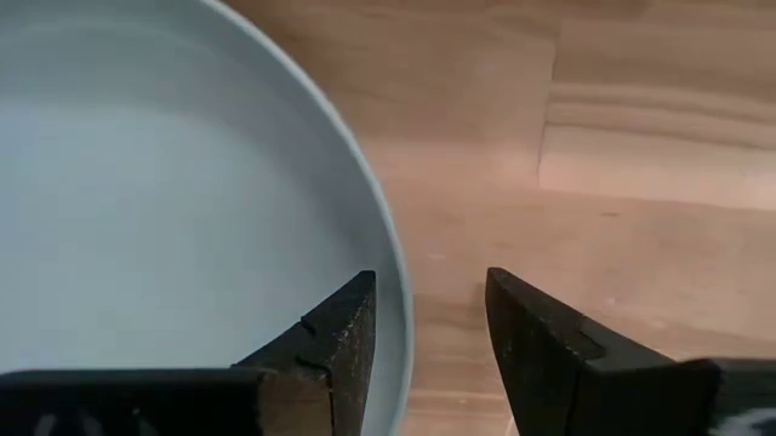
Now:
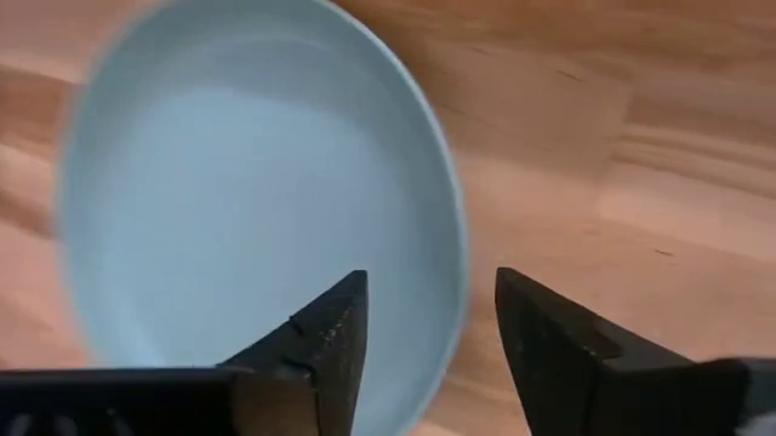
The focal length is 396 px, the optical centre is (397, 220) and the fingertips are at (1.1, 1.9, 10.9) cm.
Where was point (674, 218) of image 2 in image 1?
[614, 176]
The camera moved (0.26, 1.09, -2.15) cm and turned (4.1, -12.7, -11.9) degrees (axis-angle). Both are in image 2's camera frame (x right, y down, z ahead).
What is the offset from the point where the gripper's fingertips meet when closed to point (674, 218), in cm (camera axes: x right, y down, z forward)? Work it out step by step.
Same point in image 1: (614, 176)
Lens distortion: small
Without the rotation = (614, 176) rotated by (-4.1, 12.7, 11.9) degrees = (748, 263)
Disparity in x = 748 − 674 = 74 px
Pixels from centre = 748 − 397 = 351 px
Depth = (focal length × move right − pixels from centre × move ahead) ÷ disparity = (396 × 0.26 − 351 × (-2.15)) ÷ 74 = (102.96 − (-754.65)) ÷ 74 = 857.61 ÷ 74 = 11.6 cm
Right of the camera = (x − centre x) × depth ÷ focal length = (674 − 397) × 11.6 ÷ 396 = 8.1 cm
Down from the camera = (y − centre y) × depth ÷ focal length = (218 − 220) × 11.6 ÷ 396 = -0.1 cm
From the fingertips = (right, down, depth) − fingertips = (8.1, -0.1, 11.6) − (1.1, 1.9, 10.9) = (7.0, -2.0, 0.7) cm
Would closing now pinch that exact spot? no
